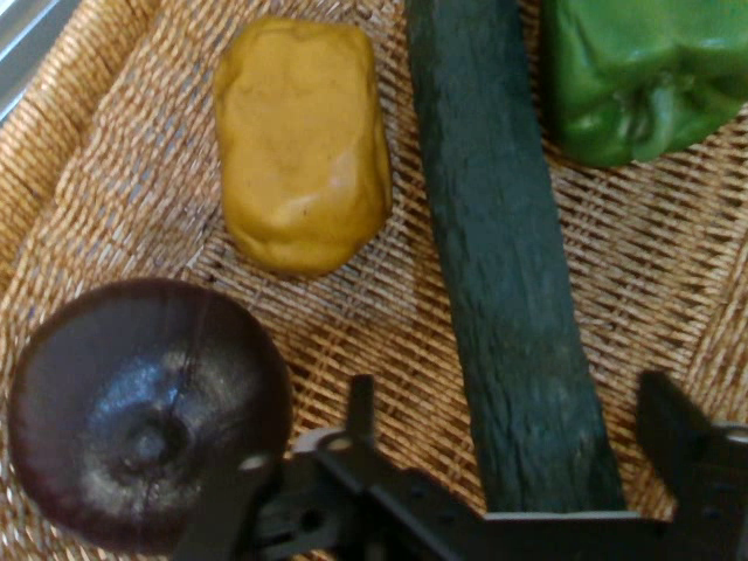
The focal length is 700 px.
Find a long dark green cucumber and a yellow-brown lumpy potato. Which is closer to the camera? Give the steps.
Long dark green cucumber: at (503, 233), depth: about 20.0 cm
Yellow-brown lumpy potato: at (300, 139), depth: about 22.1 cm
Depths: 20.0 < 22.1
Closer: long dark green cucumber
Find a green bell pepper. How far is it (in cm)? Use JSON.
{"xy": [644, 70], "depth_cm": 20.9}
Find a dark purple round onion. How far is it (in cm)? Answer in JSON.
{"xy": [145, 408], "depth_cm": 18.9}
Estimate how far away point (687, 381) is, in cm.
24.3
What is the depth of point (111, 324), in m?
0.195
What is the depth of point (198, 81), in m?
0.257
